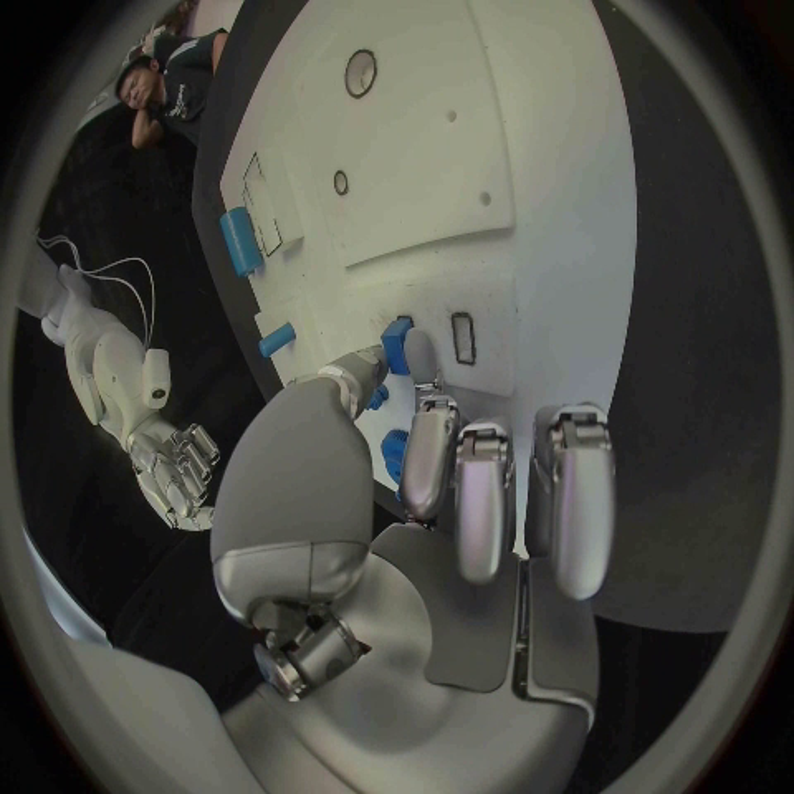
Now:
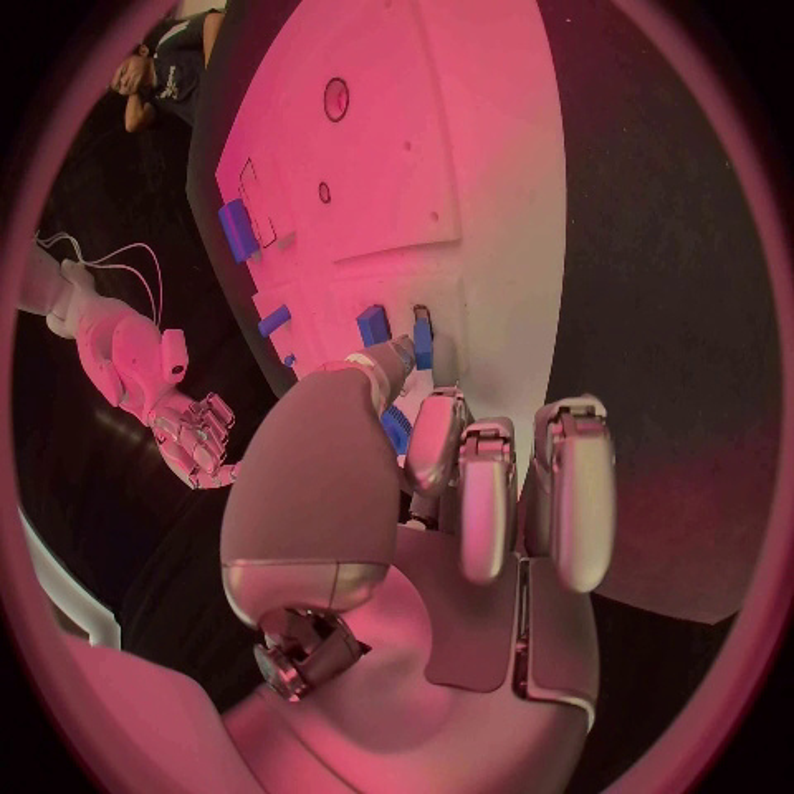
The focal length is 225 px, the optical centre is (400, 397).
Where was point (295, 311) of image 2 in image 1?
[300, 330]
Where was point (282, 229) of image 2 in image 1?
[288, 232]
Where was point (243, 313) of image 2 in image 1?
[245, 335]
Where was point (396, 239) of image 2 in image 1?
[432, 229]
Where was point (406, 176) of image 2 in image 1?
[448, 151]
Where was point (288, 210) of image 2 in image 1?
[296, 211]
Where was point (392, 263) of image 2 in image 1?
[424, 263]
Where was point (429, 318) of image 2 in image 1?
[471, 328]
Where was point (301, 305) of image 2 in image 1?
[308, 322]
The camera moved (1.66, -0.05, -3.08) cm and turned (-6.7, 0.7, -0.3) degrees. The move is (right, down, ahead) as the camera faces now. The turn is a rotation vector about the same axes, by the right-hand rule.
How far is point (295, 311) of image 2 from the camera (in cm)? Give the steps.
Match in image 1: (300, 330)
Lens distortion: too large to triangulate
Estimated depth ≈ 23.8 cm
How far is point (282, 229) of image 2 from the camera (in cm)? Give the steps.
Match in image 1: (288, 232)
Lens distortion: too large to triangulate
Estimated depth ≈ 15.8 cm
